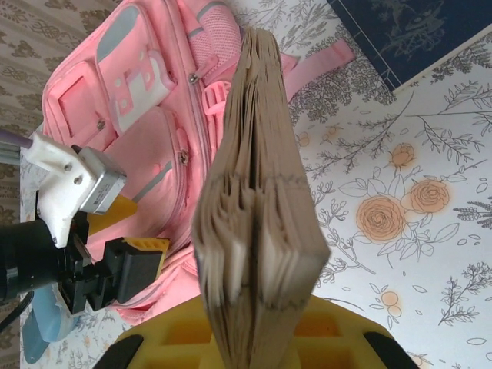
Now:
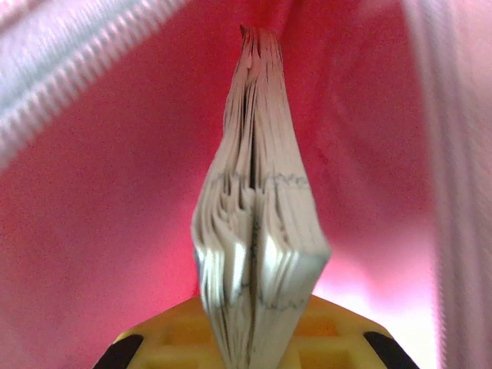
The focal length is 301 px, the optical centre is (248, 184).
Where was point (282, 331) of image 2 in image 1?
on the gripper
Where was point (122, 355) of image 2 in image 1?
on the gripper
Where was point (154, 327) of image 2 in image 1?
on the gripper
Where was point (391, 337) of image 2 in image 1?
on the gripper
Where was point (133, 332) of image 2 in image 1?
on the gripper
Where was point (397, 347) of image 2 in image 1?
on the gripper
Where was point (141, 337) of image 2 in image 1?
on the gripper
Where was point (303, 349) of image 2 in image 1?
on the gripper
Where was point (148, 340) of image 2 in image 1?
on the gripper
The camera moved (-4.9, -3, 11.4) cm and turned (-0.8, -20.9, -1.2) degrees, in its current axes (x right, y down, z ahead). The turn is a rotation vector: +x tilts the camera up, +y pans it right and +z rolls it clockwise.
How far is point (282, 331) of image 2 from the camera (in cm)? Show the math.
In image 1: it moves with the camera, so can't triangulate
Depth ≈ 5.7 cm
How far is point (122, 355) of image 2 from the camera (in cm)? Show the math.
In image 1: it moves with the camera, so can't triangulate
Depth ≈ 5.6 cm
